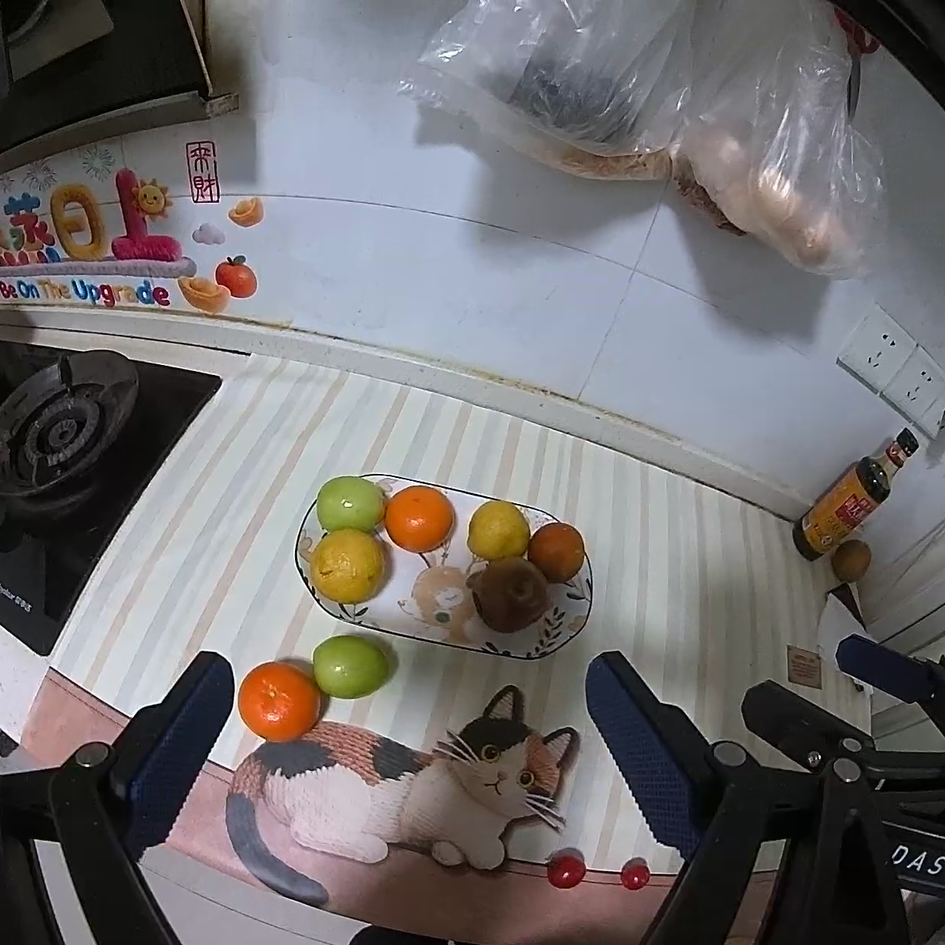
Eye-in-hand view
Measure the width of the brown fruit located at (510, 594) from the image. Roughly is fine. about 0.06 metres
How far does the brown fruit located at (510, 594) sit from the green apple located at (349, 667)? Roughly is fine. about 0.14 metres
Which one is less deep in the scene, the gas stove located at (50, 438) or the oval patterned plate located at (558, 641)? the oval patterned plate
